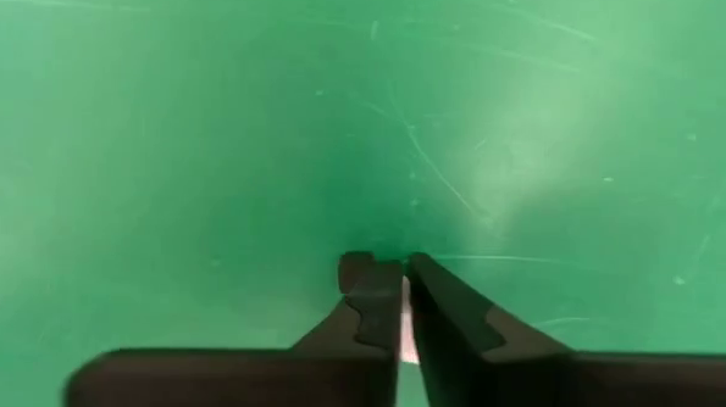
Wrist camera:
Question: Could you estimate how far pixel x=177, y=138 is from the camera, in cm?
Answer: 9.0 centimetres

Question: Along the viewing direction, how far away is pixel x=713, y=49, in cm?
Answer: 9.1 centimetres

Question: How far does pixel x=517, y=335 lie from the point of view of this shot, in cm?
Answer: 6.2 centimetres

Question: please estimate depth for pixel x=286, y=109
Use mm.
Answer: 91 millimetres

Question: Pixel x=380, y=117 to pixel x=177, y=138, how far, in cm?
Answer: 4.7 centimetres

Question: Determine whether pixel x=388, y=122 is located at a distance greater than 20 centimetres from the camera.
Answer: no

